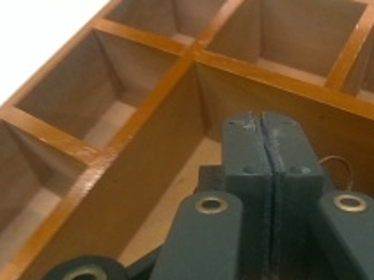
Distance from camera to the wooden box near x=123, y=135: does it exceed 30 cm?
No

Which is nearer to the camera, would you say: the spot at x=147, y=105 or the spot at x=93, y=117?
The spot at x=147, y=105

How far is the wooden box near x=123, y=135 from the spot at x=147, y=105, in cm?
About 1.7 cm

distance the spot at x=286, y=142 and the spot at x=66, y=34
I need it in cm.
About 24.3 cm

What's the camera depth reading for the spot at x=66, y=34, in cm?
About 29.6 cm

Which one is more in the foreground, the spot at x=126, y=100 or the spot at x=309, y=117?
The spot at x=309, y=117

Compute the depth of the spot at x=286, y=142 in camera coordinates. I need it in cm.
About 9.5 cm

